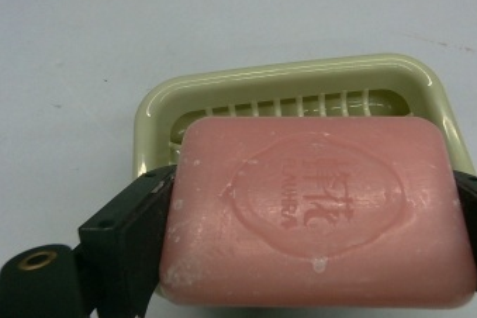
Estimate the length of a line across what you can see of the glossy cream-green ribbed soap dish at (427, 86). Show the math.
Real span ≈ 12.1 cm
Edge pixels: (135, 116), (451, 113)
Span in pixels = √((451 - 135)² + (116 - 113)²) = 316 px
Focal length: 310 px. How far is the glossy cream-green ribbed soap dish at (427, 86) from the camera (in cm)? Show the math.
Distance = focal length · real span / span in pixels = 310 · 12.1 / 316 = 11.9 cm
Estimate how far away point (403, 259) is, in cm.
6.9
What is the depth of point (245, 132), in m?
0.085
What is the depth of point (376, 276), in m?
0.068
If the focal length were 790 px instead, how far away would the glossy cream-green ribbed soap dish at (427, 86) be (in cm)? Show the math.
Distance = focal length · real span / span in pixels = 790 · 12.1 / 316 = 30.2 cm
